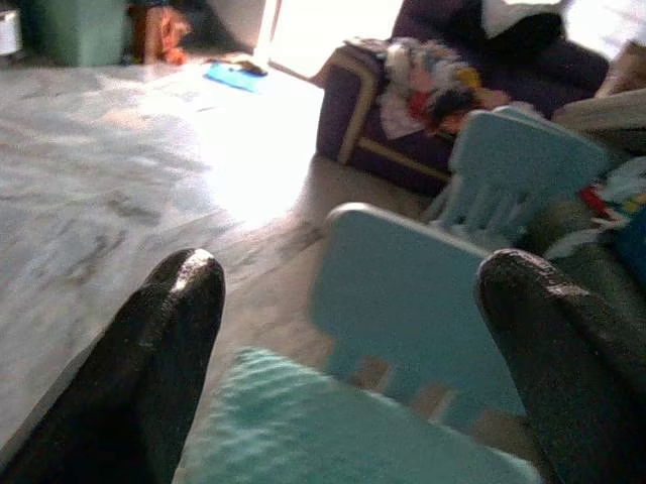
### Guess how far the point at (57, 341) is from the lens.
942mm

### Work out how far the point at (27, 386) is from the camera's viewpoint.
857mm

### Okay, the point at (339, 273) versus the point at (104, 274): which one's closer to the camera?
The point at (339, 273)

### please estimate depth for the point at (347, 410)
512mm

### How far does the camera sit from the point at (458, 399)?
587mm

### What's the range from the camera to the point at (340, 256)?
527mm

